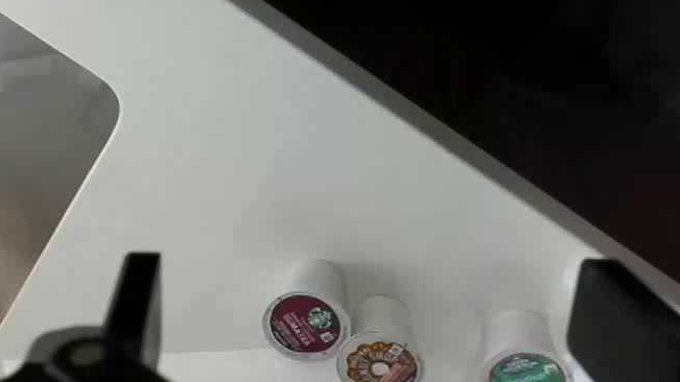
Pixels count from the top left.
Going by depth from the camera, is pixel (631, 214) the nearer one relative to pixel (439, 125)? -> Nope.
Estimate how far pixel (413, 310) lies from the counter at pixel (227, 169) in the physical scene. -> 143 millimeters.
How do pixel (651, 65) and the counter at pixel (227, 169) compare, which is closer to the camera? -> The counter at pixel (227, 169).
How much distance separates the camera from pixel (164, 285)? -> 488 millimeters.
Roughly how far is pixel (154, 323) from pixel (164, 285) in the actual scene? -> 364 millimeters.
